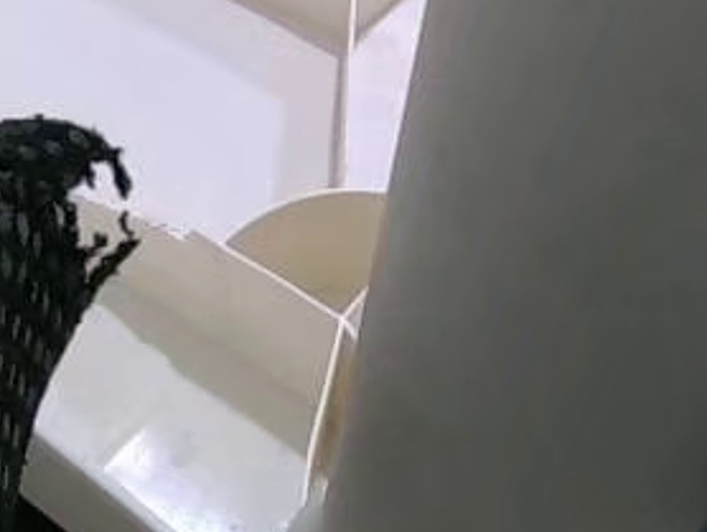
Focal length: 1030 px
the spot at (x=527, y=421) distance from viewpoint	7.4 centimetres.
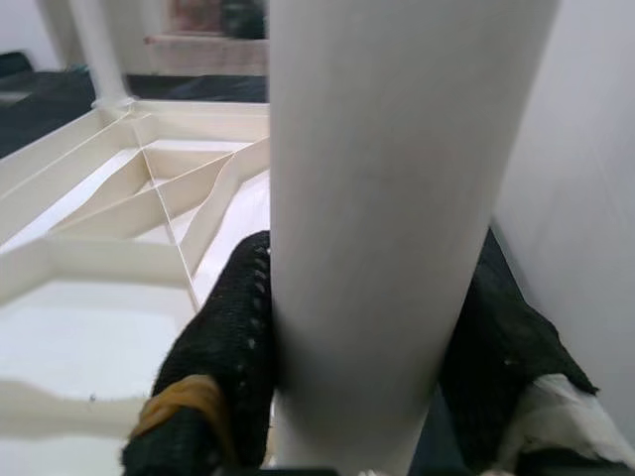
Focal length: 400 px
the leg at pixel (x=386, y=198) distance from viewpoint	5.2 centimetres.
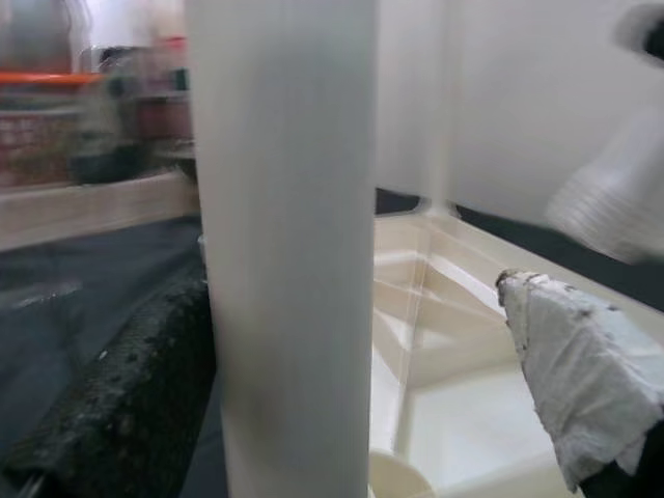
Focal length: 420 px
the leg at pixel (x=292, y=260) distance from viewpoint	7.3 centimetres.
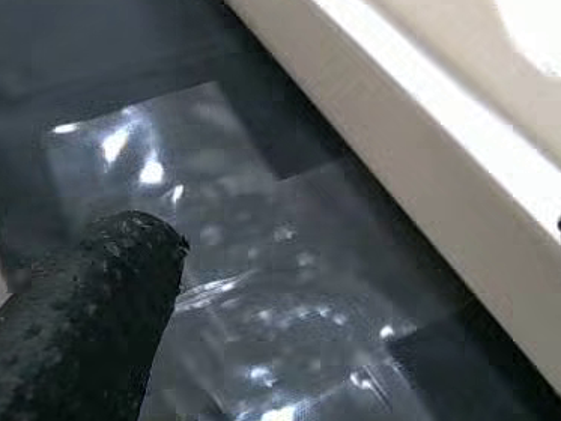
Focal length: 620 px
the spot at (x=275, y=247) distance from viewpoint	14.3 centimetres.
